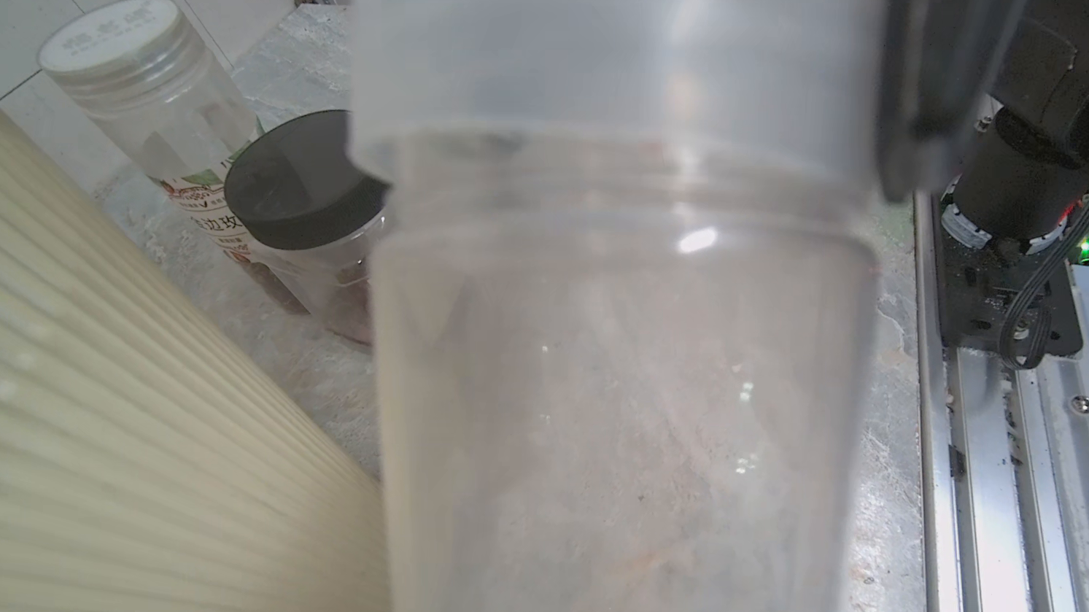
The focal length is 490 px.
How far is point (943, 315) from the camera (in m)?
0.30
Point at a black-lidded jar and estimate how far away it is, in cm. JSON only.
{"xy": [310, 208], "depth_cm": 24.1}
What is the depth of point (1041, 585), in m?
0.23
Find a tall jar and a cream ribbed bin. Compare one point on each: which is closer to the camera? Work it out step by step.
Tall jar: at (130, 60), depth ≈ 22.8 cm
Cream ribbed bin: at (164, 604), depth ≈ 14.9 cm
Depths: 14.9 < 22.8
Closer to the camera: cream ribbed bin
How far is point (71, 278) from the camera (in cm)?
10.6
